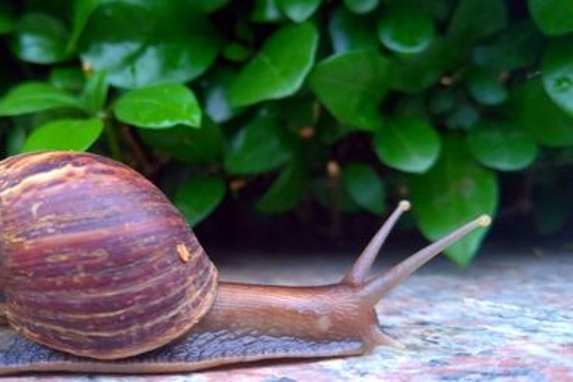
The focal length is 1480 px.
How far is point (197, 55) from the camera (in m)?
0.38
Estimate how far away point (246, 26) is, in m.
0.39
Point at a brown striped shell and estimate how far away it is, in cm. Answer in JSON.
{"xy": [46, 250], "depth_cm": 30.5}
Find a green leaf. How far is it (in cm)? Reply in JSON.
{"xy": [148, 39], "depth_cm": 37.6}
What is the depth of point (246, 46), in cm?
39.1
